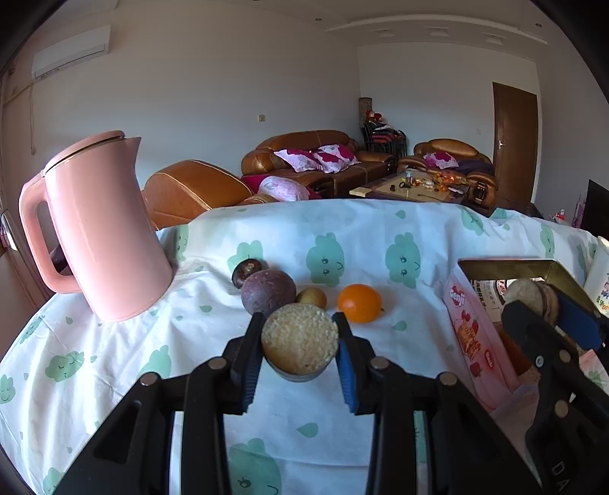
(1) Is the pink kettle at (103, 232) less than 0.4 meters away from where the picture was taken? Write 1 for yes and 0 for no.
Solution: 1
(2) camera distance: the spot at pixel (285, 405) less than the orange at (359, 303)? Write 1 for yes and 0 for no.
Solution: 1
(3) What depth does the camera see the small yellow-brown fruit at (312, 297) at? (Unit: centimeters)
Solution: 21 centimeters
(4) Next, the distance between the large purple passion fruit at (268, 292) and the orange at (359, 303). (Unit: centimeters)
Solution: 8 centimeters
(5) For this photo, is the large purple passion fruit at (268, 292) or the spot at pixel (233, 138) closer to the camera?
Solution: The large purple passion fruit at (268, 292)
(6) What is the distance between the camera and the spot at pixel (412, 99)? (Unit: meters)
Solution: 3.10 meters
